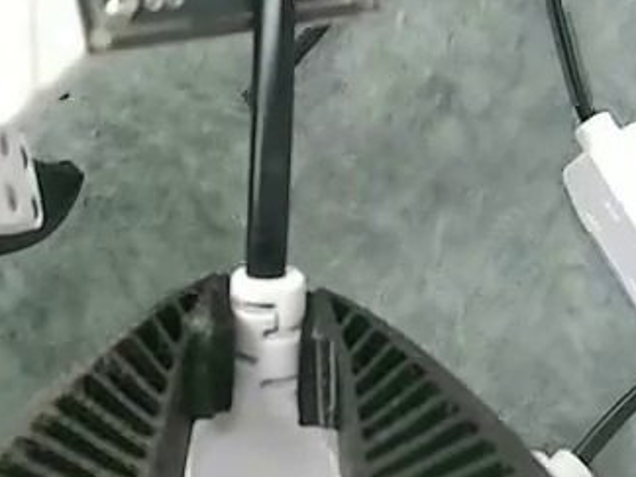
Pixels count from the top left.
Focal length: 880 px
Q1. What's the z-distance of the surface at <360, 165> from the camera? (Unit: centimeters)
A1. ~26.2 centimeters.

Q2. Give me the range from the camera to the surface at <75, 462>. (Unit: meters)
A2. ~0.093 meters.

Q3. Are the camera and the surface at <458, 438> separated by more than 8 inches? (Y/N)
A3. N.

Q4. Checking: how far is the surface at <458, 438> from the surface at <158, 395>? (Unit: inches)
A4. ~1.4 inches.

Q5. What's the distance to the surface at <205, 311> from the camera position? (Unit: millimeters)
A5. ~121 millimeters.

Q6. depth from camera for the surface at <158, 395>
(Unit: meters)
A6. ~0.107 meters.

